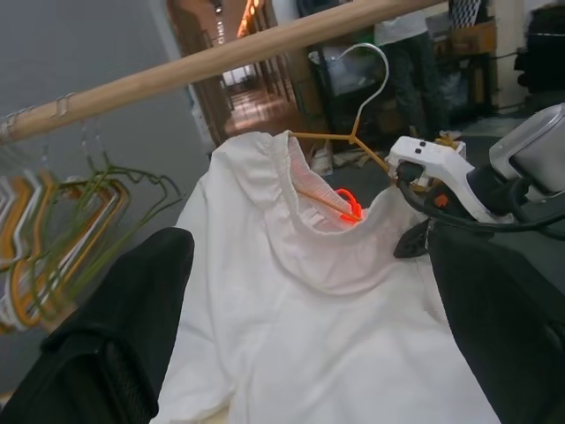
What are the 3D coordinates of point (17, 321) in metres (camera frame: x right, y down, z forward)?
(-0.265, 0.108, 0.344)

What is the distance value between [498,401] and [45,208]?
457 millimetres

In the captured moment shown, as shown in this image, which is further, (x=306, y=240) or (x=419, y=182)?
(x=306, y=240)

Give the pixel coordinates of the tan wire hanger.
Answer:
(348, 137)

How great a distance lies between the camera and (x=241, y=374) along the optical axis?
1.102 ft

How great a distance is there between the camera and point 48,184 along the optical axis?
0.416 meters

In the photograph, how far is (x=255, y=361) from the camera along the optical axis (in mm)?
345

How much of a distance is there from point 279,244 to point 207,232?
0.082m

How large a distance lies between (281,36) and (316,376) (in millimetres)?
326

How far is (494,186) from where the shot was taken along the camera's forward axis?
0.290 metres

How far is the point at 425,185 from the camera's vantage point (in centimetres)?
32.4

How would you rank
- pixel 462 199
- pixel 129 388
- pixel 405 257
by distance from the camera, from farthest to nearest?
pixel 405 257 > pixel 462 199 > pixel 129 388

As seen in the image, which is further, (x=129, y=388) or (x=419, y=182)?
(x=419, y=182)

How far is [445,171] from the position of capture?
0.302m

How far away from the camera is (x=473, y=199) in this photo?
11.69 inches

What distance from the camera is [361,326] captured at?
35.6 centimetres

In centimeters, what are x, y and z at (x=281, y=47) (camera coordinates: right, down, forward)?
(-0.1, -16.3, 33.9)

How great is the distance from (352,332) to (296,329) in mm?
59
